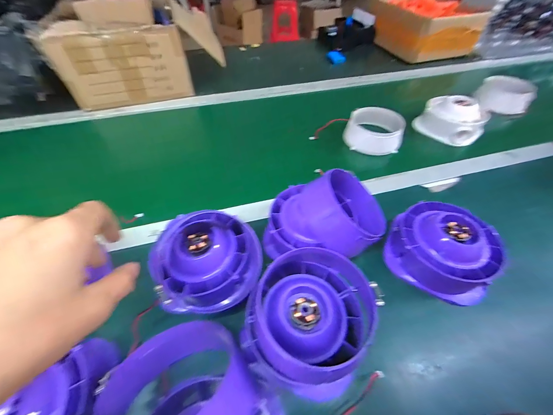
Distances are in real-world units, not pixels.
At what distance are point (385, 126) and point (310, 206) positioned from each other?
14.40 inches

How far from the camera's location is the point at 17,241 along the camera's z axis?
118 mm

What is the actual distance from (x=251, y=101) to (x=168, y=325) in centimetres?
61.7

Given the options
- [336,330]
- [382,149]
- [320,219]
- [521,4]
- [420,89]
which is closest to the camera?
[336,330]

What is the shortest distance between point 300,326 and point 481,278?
0.768ft

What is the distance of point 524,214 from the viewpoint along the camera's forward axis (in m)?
0.502

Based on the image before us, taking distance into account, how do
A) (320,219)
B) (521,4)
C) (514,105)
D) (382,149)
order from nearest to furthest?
(320,219) → (382,149) → (514,105) → (521,4)

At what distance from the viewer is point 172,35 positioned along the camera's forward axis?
57.6 cm

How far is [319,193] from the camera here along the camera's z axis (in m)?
0.316

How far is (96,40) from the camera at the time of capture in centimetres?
51.9

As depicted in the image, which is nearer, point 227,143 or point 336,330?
point 336,330

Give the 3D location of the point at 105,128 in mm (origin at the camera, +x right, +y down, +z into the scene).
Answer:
(-464, -214, 638)

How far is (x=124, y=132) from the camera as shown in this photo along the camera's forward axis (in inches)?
26.23

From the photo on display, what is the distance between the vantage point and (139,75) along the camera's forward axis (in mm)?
588

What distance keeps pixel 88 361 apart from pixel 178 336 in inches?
3.48

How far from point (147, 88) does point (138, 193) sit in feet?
0.982

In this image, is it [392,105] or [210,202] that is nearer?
[210,202]

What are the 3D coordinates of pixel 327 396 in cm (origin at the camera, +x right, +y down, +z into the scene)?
(5.4, 19.9, 24.7)

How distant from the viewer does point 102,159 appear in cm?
65.2

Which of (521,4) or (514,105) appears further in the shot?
(521,4)

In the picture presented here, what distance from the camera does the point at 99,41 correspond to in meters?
0.522

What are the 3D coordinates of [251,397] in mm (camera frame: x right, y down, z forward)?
(-23, 175, 216)

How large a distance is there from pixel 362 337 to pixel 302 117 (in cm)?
56.9
